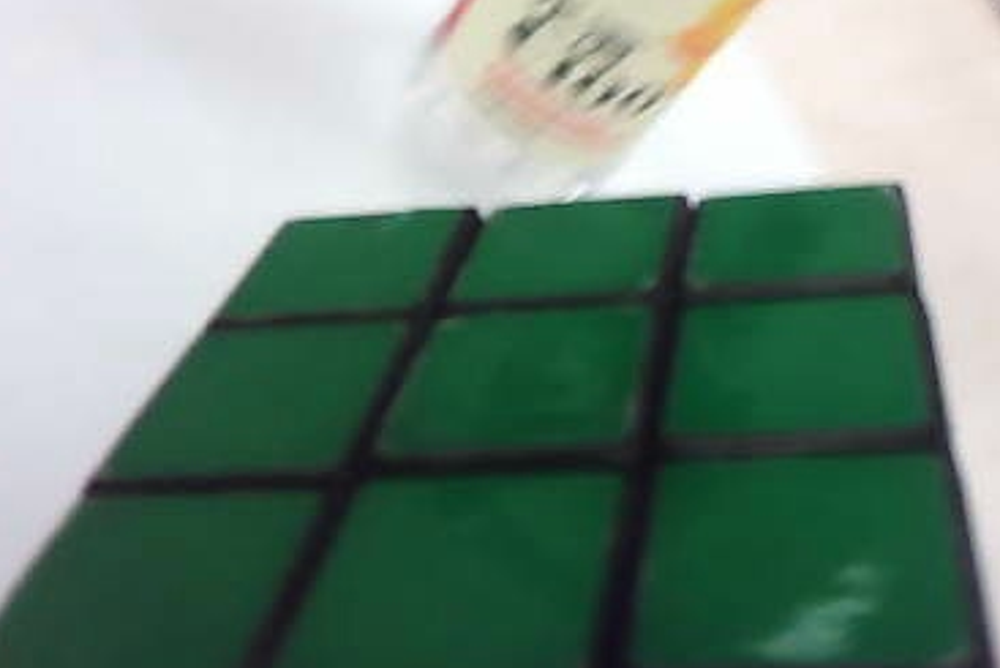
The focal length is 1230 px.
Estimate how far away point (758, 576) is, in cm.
6.6
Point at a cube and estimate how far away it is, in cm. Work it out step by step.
Pixel: (529, 535)
Endpoints: (61, 526), (965, 526)
Size in the image = 965 - 61 = 904 px
Actual size: about 5.6 cm
Depth = focal length * actual size / size in the image = 1230 * 5.6 / 904 = 7.6 cm
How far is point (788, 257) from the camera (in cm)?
9.7
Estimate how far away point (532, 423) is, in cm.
8.0
